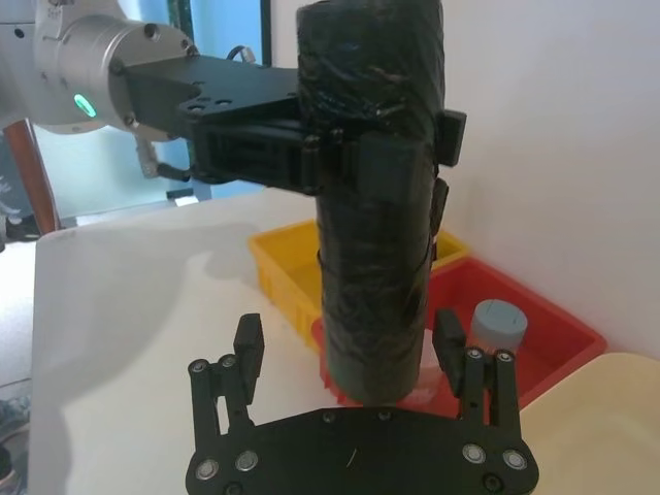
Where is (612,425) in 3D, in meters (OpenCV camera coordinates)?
(0.263, 0.168, 0.377)

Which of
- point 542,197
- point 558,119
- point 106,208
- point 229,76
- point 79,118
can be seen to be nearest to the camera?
point 229,76

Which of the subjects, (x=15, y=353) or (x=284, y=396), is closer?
(x=284, y=396)

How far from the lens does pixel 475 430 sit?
10.9 cm

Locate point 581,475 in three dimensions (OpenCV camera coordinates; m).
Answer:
(0.213, 0.196, 0.343)

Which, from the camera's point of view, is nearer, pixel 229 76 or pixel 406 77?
pixel 406 77

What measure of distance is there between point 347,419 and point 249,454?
0.028m

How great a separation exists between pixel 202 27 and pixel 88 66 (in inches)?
54.74

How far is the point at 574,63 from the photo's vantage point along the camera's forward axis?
0.361 metres

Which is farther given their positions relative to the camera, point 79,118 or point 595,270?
point 595,270

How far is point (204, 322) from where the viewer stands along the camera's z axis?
1.594ft

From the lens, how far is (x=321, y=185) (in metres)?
0.133

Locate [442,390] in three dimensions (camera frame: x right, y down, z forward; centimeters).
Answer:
(11.2, 14.5, 40.8)

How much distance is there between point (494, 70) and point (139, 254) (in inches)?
20.61

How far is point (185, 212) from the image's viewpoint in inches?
27.14

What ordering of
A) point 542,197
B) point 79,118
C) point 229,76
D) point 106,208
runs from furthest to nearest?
point 106,208 → point 542,197 → point 79,118 → point 229,76

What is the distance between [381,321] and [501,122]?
0.364 metres

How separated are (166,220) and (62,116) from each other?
0.442 meters

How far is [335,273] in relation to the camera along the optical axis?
0.159 metres

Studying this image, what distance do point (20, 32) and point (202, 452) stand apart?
0.840 feet

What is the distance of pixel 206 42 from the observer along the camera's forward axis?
54.08 inches

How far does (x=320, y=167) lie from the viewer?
0.129m

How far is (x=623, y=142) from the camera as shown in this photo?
346 mm
